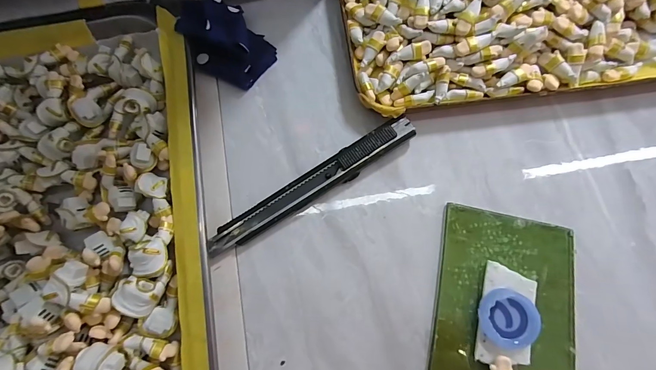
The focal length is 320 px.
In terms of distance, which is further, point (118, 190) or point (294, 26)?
point (294, 26)

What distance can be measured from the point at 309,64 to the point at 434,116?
83 mm

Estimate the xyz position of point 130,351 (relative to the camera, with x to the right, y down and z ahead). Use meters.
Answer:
(-0.099, 0.083, 0.156)

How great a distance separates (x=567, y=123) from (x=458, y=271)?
0.352 feet

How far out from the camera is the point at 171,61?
18.2 cm

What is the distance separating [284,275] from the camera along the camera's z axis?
178 millimetres

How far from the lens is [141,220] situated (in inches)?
6.70

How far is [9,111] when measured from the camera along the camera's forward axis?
0.18 meters

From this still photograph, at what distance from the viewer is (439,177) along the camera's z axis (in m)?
0.19

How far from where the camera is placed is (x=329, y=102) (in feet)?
0.65

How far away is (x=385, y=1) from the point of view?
186 mm

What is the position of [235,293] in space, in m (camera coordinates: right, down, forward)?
(-0.052, 0.060, 0.177)

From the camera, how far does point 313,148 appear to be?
19.2 centimetres

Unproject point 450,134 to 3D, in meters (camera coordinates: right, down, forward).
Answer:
(0.071, -0.030, 0.190)

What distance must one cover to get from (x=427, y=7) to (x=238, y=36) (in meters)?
0.11

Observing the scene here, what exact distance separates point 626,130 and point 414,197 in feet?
0.41

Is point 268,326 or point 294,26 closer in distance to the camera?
point 268,326

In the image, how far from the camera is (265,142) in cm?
19.3

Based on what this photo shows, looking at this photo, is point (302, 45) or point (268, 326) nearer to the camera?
point (268, 326)

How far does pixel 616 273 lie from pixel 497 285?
0.209 ft

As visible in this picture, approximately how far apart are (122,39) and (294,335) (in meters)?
0.20
